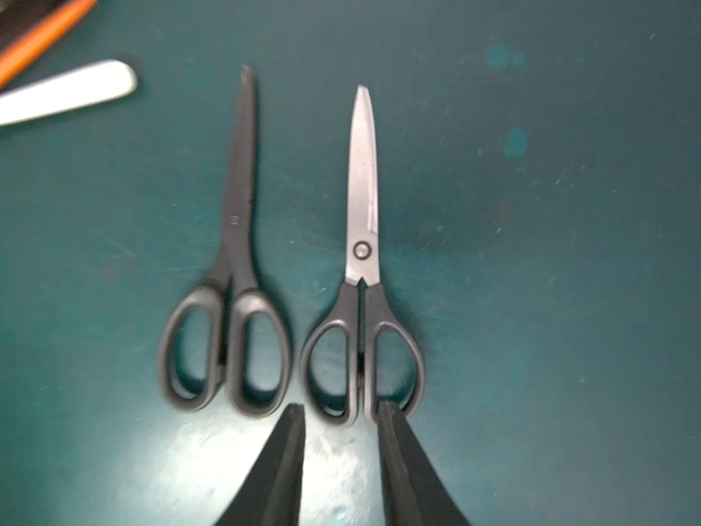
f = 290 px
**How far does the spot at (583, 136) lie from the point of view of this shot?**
Depth: 174 millimetres.

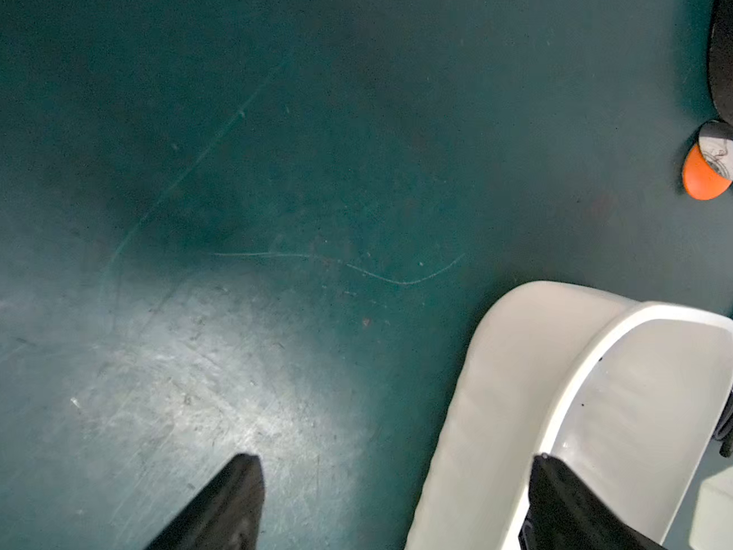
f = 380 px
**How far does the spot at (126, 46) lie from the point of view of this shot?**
Depth: 107 millimetres.

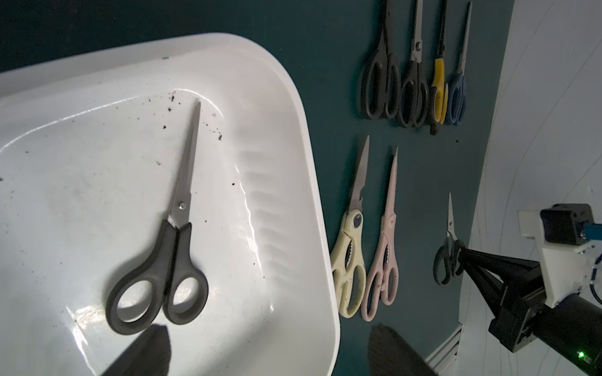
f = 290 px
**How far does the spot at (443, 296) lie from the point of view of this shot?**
Depth: 589 millimetres.

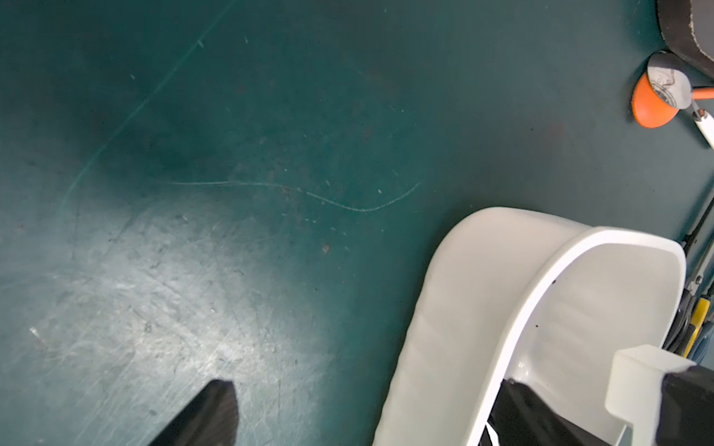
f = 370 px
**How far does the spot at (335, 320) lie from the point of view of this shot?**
Depth: 182 millimetres.

